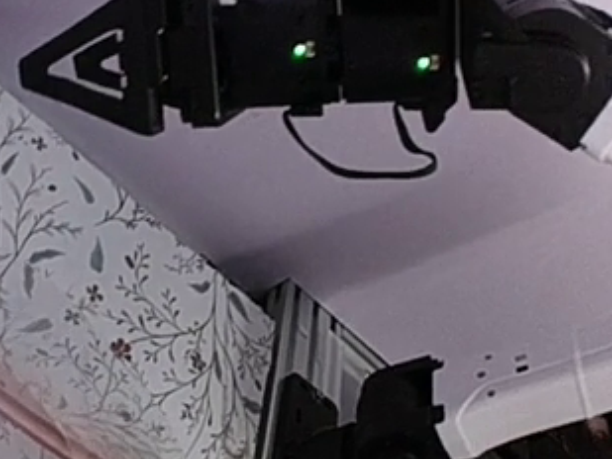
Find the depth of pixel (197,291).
Maybe 57.0 centimeters.
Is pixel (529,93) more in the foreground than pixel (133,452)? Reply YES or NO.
YES.
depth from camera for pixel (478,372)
Approximately 45.6 centimeters.
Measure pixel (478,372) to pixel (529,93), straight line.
Best guess: 23.1 centimeters.
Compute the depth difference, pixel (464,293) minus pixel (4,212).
Pixel (464,293) sits 25.4 centimeters further back.
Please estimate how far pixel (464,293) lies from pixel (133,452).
Roughly 39.6 centimeters in a straight line.
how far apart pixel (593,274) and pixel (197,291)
Close to 40.8 centimeters.
